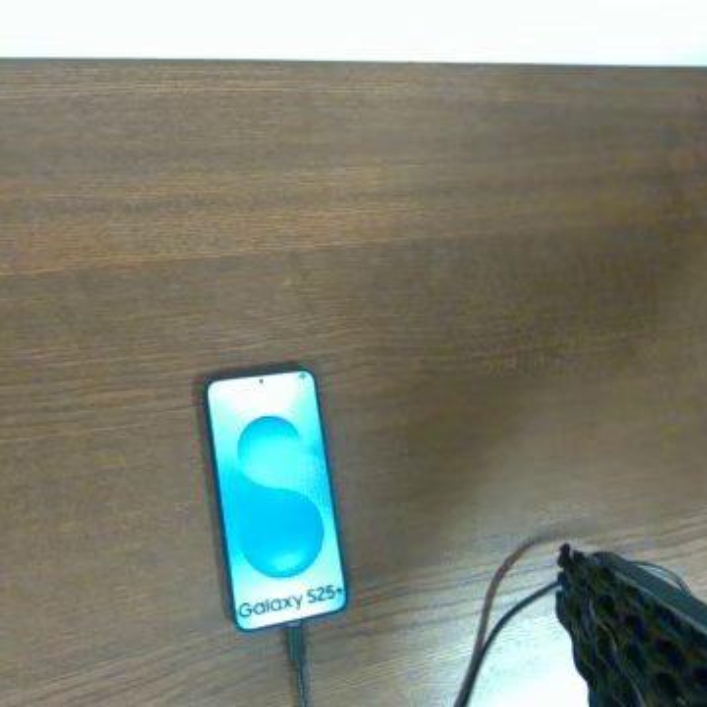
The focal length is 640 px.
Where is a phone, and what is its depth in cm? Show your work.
Location: (271, 470)
Endpoints: (261, 374), (293, 622)
Span in the image = √((293 - 261)² + (622 - 374)²) = 250 px
Actual span ≈ 15.8 cm
Depth = focal length × actual span / span in the image = 640 × 15.8 / 250 = 40.4 cm
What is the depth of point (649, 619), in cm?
8.0
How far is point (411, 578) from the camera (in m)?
0.435
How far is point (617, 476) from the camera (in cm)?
49.4
